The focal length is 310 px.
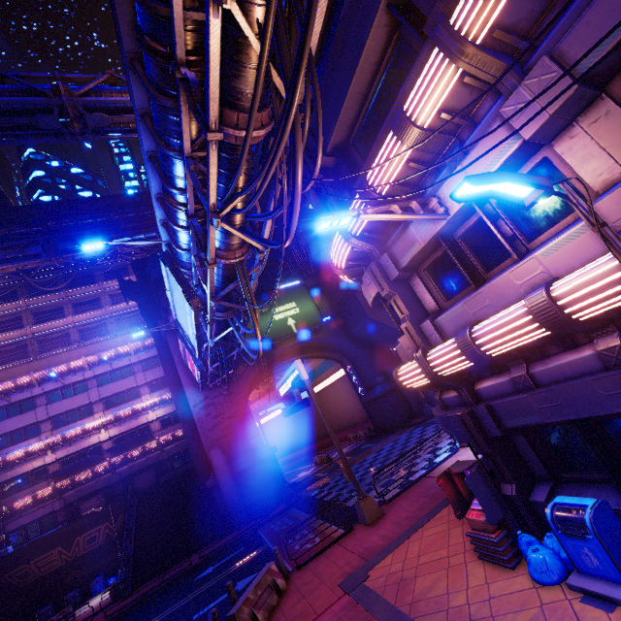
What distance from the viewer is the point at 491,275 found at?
7121mm

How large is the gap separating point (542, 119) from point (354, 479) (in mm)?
13190

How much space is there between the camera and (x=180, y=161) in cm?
1000

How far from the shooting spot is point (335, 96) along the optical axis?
904 cm

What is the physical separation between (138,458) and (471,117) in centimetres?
4242

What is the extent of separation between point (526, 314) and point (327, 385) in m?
39.6

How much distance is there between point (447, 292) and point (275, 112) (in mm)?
6109

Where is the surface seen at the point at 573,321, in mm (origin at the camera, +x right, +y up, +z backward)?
(4315, -183, -5086)

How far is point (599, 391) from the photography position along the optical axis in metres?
5.49

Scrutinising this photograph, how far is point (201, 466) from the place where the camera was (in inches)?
1088

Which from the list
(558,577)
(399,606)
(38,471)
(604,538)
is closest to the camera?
(604,538)

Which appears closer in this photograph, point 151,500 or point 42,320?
point 151,500

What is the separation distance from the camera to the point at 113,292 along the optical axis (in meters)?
50.2

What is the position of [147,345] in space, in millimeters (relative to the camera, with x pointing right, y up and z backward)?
(-21309, -4616, -40469)

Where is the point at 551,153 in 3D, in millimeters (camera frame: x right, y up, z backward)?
(4283, 2784, -5516)

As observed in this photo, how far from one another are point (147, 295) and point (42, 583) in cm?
2569

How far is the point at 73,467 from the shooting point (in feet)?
103

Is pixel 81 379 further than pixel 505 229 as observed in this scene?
Yes

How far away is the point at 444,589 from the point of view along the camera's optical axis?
22.9 ft

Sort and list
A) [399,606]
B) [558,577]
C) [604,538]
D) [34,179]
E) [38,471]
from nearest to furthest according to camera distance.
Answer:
[604,538], [558,577], [399,606], [38,471], [34,179]

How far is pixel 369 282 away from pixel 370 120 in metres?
4.73

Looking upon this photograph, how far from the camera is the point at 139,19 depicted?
7.19 metres

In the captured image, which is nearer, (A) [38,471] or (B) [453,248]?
(B) [453,248]
